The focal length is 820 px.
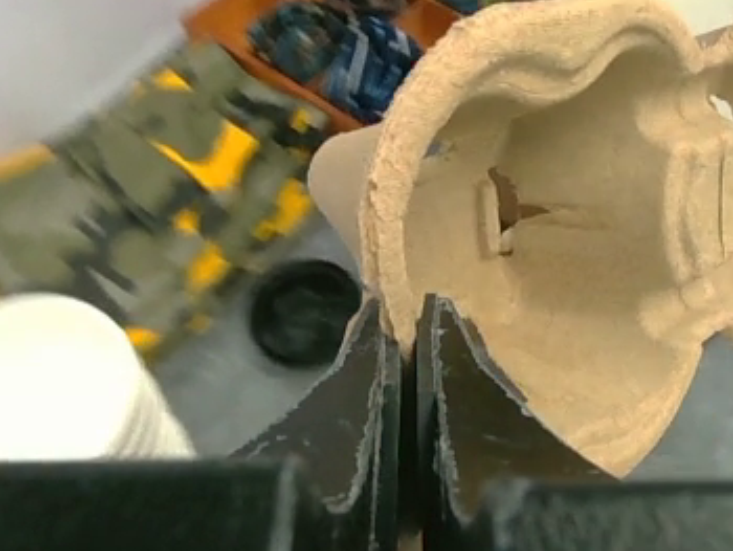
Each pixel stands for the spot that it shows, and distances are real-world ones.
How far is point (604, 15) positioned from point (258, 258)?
54.7cm

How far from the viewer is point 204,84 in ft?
2.420

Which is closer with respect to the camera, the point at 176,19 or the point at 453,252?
the point at 453,252

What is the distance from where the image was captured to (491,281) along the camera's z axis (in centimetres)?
19.5

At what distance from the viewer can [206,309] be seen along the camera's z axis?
0.640 meters

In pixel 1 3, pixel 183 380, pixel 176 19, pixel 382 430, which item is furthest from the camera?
pixel 176 19

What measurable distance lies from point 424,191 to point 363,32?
1.872 ft

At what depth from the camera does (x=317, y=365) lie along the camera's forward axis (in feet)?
2.004

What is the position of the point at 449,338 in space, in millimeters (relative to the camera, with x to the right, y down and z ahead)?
(12, 9, 119)

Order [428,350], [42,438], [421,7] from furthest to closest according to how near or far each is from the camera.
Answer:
[421,7], [42,438], [428,350]

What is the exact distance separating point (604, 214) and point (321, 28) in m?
0.588

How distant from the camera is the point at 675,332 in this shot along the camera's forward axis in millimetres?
187

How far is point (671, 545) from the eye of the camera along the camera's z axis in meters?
0.032

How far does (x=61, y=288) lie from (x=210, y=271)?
0.109 meters

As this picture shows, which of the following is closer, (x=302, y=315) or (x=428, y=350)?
(x=428, y=350)

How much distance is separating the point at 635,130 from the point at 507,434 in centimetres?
10.9

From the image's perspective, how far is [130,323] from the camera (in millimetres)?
614

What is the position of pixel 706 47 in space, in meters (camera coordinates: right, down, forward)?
(0.075, -0.050, 0.173)

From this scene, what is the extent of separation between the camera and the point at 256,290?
0.638m

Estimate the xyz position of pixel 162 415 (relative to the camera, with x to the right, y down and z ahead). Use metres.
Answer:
(-0.088, 0.060, 0.368)

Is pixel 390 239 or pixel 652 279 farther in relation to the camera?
pixel 652 279

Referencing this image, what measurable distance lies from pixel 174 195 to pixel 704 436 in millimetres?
442

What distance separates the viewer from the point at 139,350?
1.981ft
